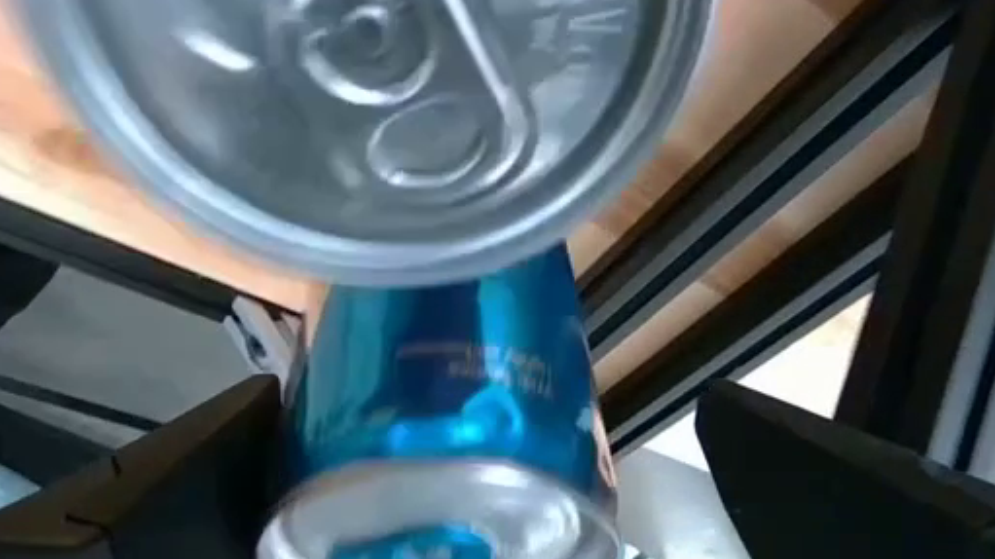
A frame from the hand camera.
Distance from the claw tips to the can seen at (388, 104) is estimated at 6.8 cm.
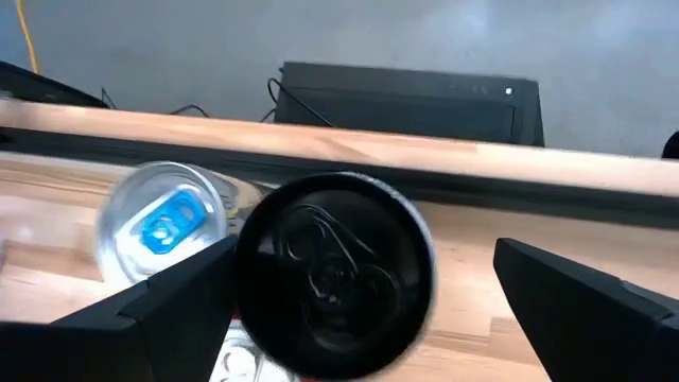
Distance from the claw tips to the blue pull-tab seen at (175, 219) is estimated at 7.3 cm.
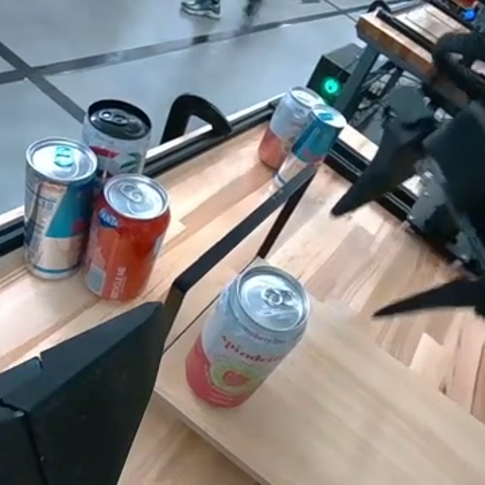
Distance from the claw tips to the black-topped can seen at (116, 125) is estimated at 33.6 cm.
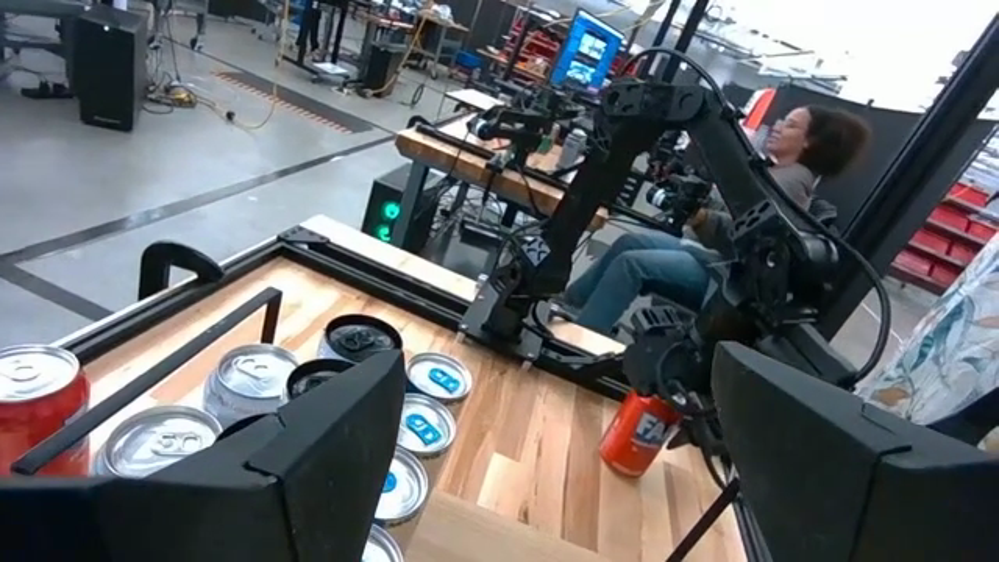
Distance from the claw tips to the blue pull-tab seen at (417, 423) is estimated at 24.2 cm.
